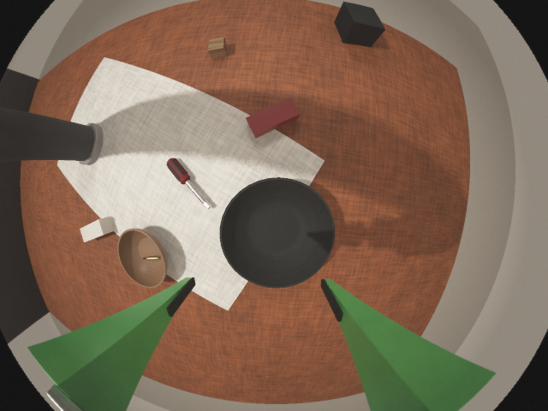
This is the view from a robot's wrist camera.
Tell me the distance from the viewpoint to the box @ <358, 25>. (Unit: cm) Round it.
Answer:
18 cm.
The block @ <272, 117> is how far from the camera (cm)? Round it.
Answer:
24 cm.
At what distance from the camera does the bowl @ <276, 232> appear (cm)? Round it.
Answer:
28 cm.
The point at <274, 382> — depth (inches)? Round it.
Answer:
13 in.
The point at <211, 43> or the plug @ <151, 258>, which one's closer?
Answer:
The point at <211, 43>.
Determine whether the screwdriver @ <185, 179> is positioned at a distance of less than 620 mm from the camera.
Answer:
Yes.
